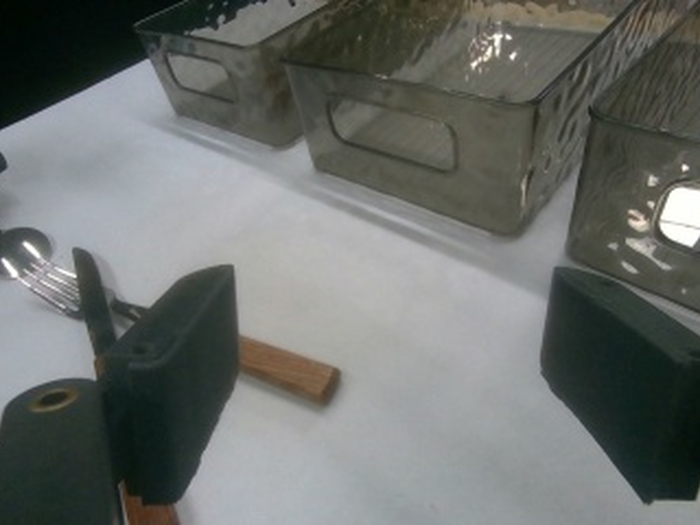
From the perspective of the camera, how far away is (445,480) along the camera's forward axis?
170 mm

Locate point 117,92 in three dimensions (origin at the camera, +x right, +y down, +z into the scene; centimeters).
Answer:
(-23.8, -17.4, 48.3)

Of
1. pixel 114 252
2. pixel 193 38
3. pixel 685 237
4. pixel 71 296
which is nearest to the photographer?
pixel 685 237

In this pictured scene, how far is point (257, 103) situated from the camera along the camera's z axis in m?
0.330

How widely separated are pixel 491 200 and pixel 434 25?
209 millimetres

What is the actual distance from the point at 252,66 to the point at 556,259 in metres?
0.218

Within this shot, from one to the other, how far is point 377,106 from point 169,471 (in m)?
0.210

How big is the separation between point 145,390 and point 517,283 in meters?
0.195

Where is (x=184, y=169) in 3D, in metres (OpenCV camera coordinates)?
(-0.123, -0.070, 0.355)

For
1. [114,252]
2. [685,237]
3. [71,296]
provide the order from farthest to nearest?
[114,252]
[71,296]
[685,237]

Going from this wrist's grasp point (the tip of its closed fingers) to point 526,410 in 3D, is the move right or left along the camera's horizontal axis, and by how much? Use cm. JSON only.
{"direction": "right", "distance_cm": 6.0}

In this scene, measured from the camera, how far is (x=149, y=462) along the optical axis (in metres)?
0.068

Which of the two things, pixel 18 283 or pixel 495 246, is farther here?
pixel 18 283

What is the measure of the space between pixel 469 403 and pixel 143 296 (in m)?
0.184

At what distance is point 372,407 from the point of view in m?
0.195

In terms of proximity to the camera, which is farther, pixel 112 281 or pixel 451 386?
pixel 112 281

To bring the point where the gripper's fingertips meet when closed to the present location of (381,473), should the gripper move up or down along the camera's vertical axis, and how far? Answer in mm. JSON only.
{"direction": "down", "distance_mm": 72}

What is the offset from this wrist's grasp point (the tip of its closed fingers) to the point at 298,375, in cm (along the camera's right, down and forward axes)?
(-3.0, 4.1, 8.8)

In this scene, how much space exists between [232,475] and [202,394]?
124 mm

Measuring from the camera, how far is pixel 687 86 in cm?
27.3

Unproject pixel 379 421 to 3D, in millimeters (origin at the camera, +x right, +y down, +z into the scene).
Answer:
(12, 64, 190)

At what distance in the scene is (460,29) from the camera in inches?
15.92

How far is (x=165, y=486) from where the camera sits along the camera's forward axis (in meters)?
0.070

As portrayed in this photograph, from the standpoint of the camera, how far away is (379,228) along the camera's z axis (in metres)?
0.272

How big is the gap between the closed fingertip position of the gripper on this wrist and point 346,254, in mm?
149

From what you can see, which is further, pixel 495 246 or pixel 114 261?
pixel 114 261

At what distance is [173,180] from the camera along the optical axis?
0.347m
